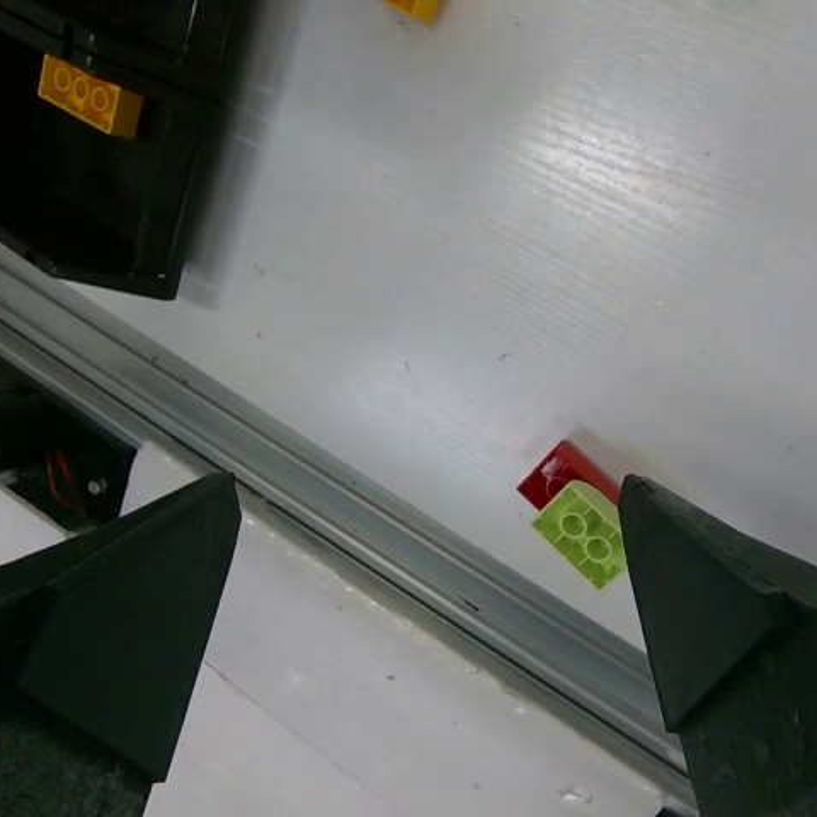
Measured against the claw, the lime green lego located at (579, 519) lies right.
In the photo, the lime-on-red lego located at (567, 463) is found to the right of the gripper.
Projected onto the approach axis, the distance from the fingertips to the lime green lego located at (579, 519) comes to 8 centimetres.
